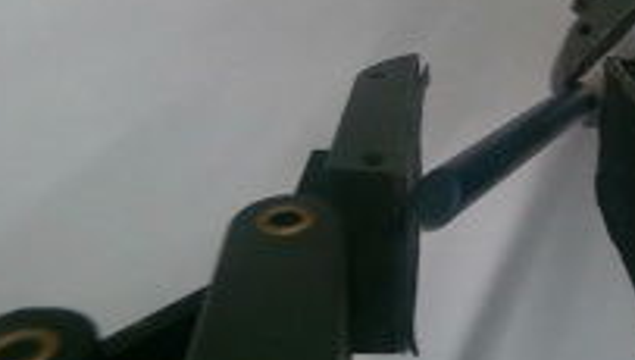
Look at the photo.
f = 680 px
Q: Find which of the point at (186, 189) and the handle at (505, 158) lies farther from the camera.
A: point at (186, 189)
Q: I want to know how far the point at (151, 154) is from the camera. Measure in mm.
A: 188
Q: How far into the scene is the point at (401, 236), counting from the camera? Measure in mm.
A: 80
